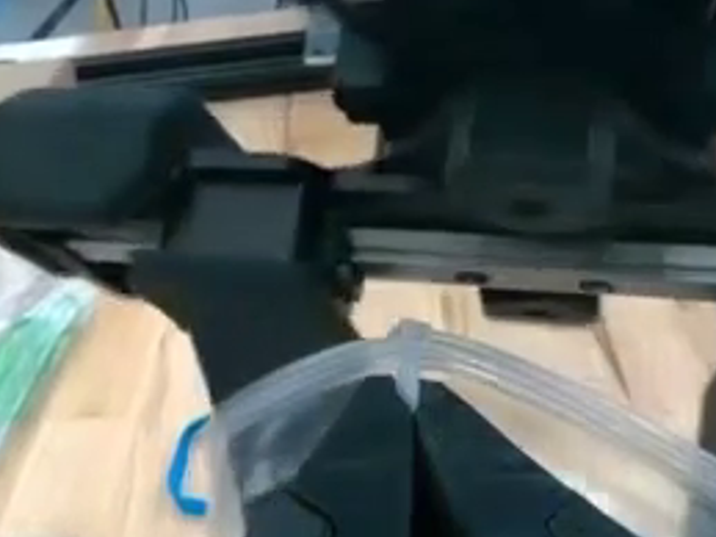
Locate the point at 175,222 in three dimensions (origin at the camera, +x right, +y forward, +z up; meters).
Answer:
(-0.030, 0.146, 0.007)

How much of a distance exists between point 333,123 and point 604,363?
0.283 metres

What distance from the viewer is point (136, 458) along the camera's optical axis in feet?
1.182

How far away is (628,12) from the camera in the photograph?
0.119 metres

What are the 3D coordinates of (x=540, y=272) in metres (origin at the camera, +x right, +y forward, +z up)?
(0.030, 0.147, -0.001)

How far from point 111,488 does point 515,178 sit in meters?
0.264

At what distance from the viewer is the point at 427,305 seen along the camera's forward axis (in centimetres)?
41.8

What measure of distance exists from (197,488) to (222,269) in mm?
222

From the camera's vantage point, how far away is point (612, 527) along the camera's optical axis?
0.068 metres

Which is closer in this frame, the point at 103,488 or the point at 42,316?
the point at 103,488

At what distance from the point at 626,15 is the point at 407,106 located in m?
0.036

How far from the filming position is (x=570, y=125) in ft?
0.438

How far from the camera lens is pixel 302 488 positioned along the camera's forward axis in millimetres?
74

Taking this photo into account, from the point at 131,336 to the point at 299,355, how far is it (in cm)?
30.2

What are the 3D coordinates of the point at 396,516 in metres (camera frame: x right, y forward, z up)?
(0.003, 0.070, -0.019)

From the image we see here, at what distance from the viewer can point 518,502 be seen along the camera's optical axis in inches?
2.82

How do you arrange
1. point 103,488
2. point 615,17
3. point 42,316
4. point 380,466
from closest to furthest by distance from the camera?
point 380,466, point 615,17, point 103,488, point 42,316

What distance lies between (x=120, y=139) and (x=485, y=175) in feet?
0.190

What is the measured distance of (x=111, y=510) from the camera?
338 millimetres

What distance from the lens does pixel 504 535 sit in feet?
0.217

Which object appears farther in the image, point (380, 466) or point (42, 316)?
point (42, 316)

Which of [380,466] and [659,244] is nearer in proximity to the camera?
[380,466]

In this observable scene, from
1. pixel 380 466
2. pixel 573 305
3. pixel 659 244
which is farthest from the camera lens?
pixel 573 305
